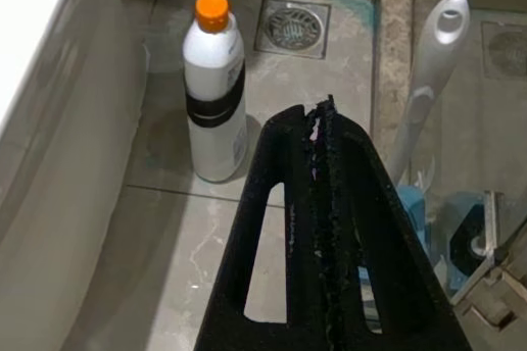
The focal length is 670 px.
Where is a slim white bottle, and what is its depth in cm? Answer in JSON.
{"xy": [214, 44], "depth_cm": 63.6}
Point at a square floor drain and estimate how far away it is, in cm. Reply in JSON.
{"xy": [291, 23], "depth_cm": 97.3}
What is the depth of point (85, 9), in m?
0.471
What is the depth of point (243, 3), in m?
0.997
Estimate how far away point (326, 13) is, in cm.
98.4
